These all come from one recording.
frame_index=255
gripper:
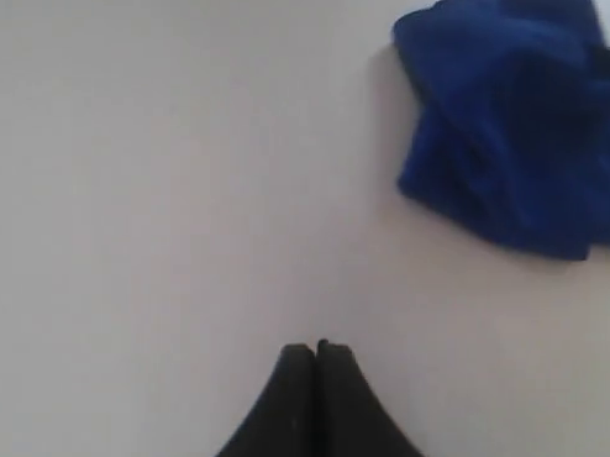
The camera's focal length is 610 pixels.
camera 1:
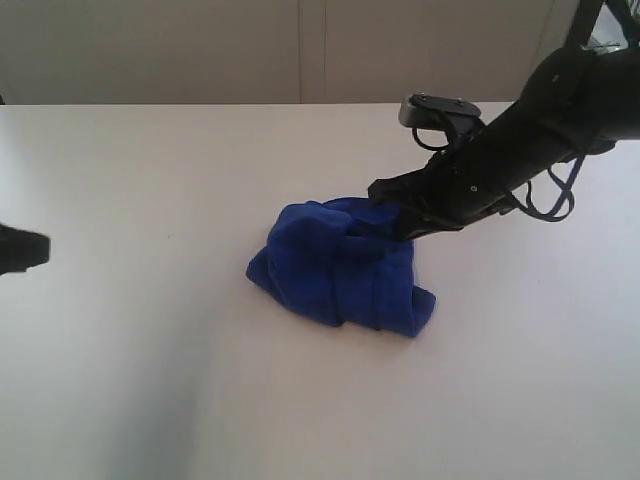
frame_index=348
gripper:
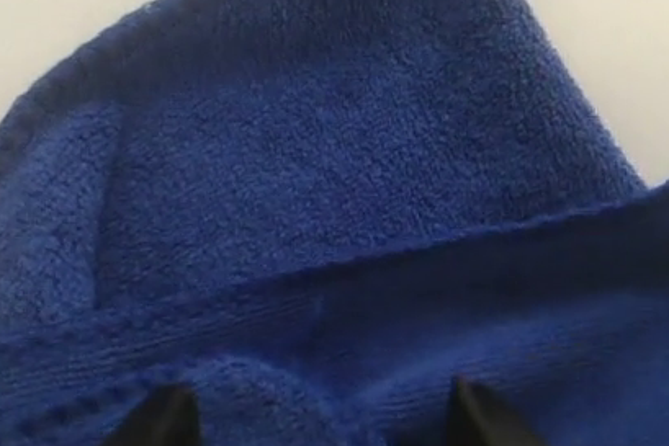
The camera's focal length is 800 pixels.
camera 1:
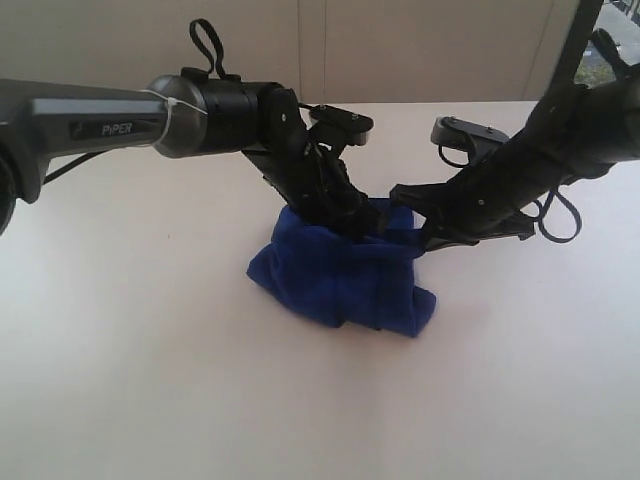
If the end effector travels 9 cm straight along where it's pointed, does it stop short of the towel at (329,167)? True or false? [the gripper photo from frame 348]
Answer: False.
